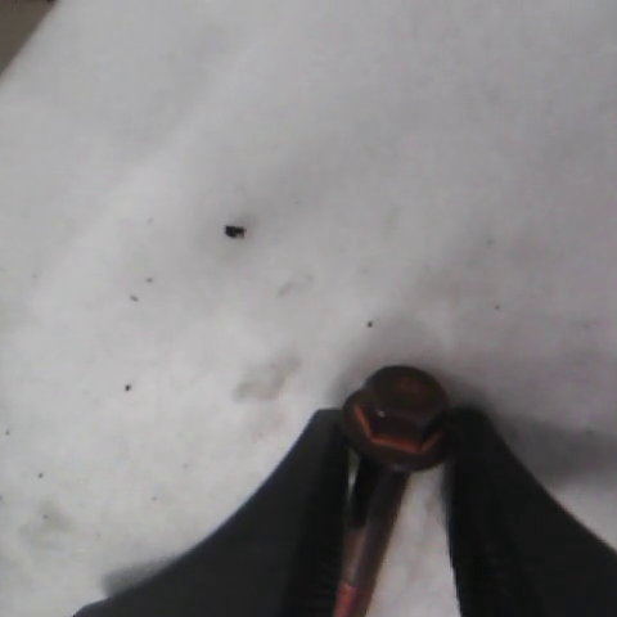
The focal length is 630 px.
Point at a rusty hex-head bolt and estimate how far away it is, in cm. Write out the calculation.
Pixel: (396, 414)
Endpoints: (395, 366), (395, 469)
Span in pixels = 469 - 366 = 103 px
Actual span ≈ 1.8 cm
Depth = focal length × actual span / span in pixels = 630 × 1.8 / 103 = 11.0 cm
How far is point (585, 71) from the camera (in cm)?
9.5
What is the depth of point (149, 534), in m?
0.15
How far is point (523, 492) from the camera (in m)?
0.09
